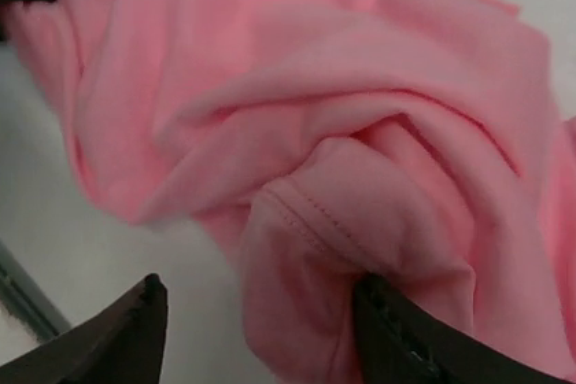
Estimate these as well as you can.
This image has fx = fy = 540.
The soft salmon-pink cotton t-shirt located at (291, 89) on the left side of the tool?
nope

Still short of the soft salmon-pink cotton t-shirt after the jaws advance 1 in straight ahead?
yep

